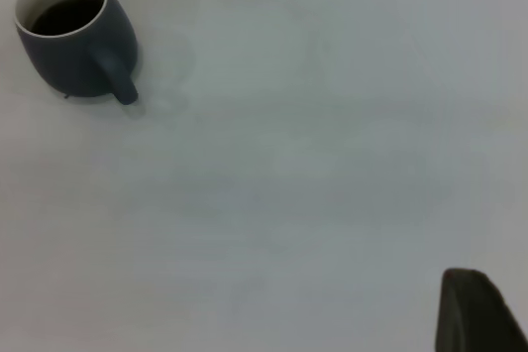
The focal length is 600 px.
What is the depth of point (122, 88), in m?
0.534
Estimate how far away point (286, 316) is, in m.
0.470
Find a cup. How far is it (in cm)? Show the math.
Location: (76, 34)
Edge pixels: (33, 66), (127, 19)
Apparent size = sqrt((127 - 33)**2 + (66 - 19)**2) = 105 px
True size ~ 9.2 cm
Distance from the camera = focal length * true size / apparent size = 600 * 9.2 / 105 = 52.6 cm
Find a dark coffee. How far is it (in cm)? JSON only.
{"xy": [69, 14], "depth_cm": 54.8}
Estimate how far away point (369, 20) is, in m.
0.614
